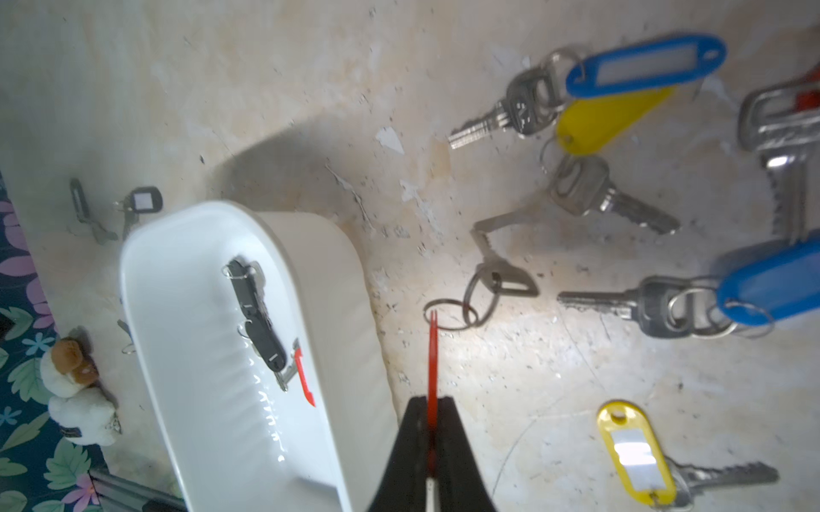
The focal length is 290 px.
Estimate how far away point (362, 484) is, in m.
0.136
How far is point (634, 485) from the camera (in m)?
0.141
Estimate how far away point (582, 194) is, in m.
0.130
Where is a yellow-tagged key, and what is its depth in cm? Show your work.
Location: (625, 427)
Edge pixels: (614, 463), (658, 444)
Apparent span = √((658 - 614)² + (463 - 444)²) = 48 px
Physical span ≈ 2.2 cm
Depth = focal length · physical span / apparent span = 290 · 2.2 / 48 = 13.3 cm
